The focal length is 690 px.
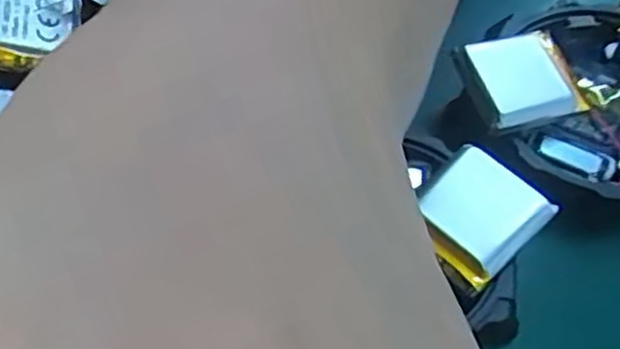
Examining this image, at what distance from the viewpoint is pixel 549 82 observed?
0.500 feet

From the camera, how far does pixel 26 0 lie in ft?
0.51

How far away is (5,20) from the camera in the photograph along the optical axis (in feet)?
0.49

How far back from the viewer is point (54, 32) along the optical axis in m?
0.15

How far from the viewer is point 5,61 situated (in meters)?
0.15

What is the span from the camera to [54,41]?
0.15 meters

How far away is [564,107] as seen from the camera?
0.15 m

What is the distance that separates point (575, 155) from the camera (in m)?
0.15
